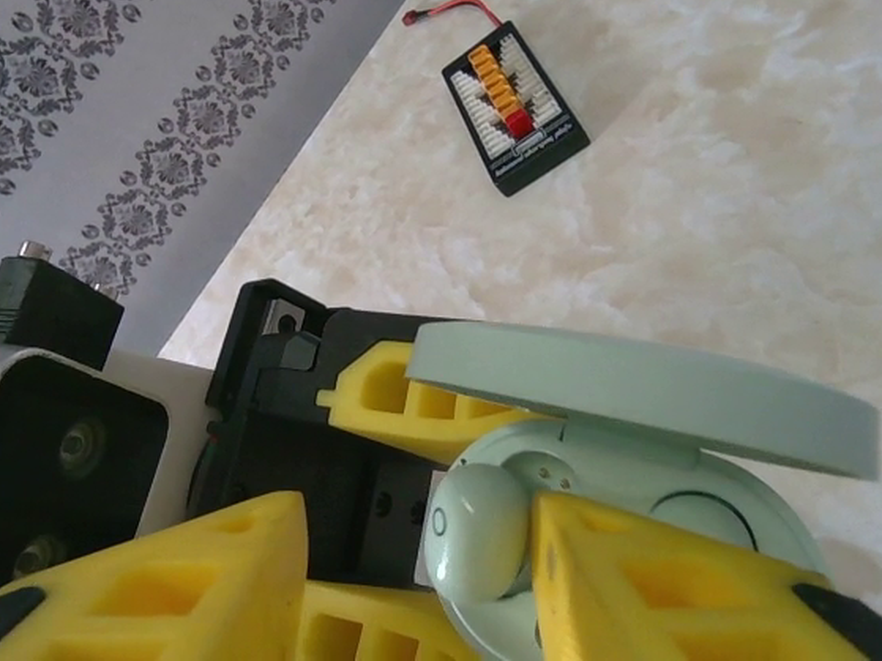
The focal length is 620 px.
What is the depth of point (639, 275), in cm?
35.1
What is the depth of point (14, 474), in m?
0.087
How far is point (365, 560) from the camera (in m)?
0.152
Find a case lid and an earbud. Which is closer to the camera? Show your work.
Case lid: at (699, 399), depth ≈ 6.2 cm
Earbud: at (478, 511), depth ≈ 9.0 cm
Comparison: 6.2 < 9.0
Closer to the camera: case lid
